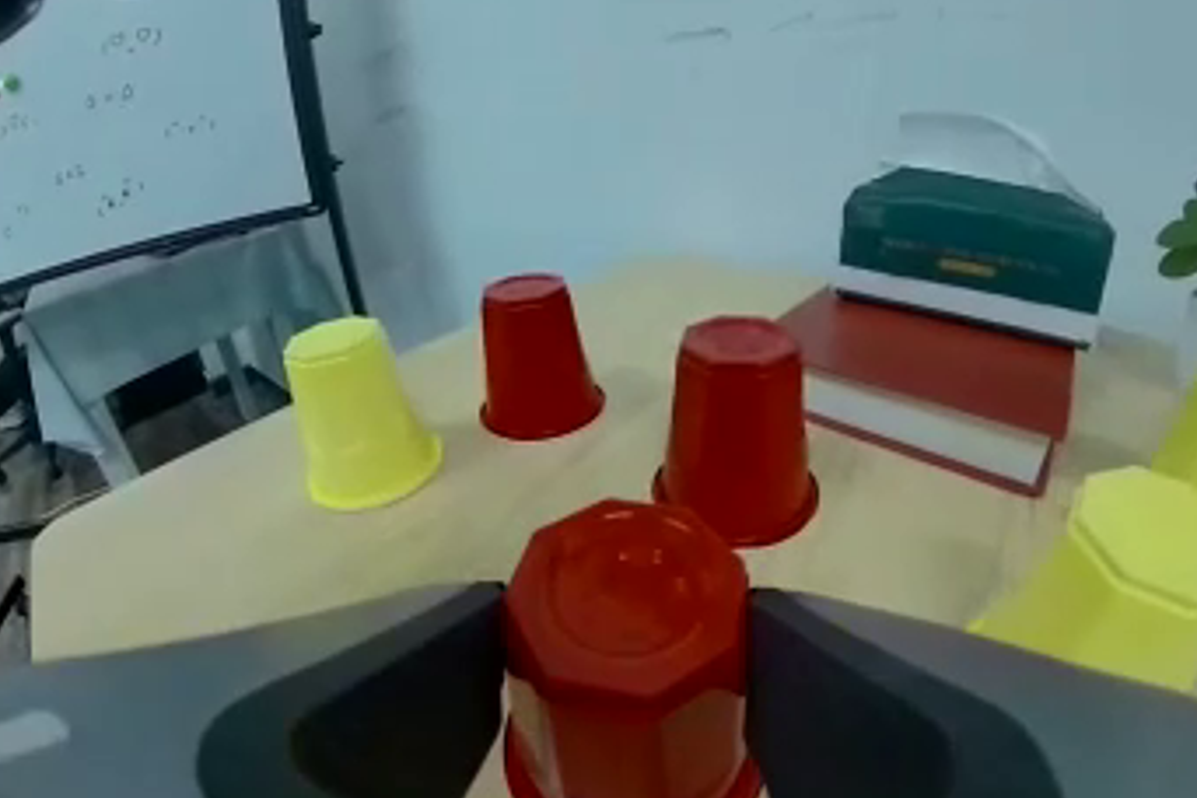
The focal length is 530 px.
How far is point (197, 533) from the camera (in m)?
0.209
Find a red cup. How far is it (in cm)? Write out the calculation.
Location: (740, 474)
Edge pixels: (670, 432), (803, 432)
Apparent size = 803 - 670 = 133 px
Actual size ≈ 5.0 cm
Distance = focal length · actual size / apparent size = 530 · 5.0 / 133 = 19.9 cm
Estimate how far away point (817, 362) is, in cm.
27.2
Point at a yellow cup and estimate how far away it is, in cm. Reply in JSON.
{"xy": [365, 442], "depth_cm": 22.6}
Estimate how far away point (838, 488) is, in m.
0.224
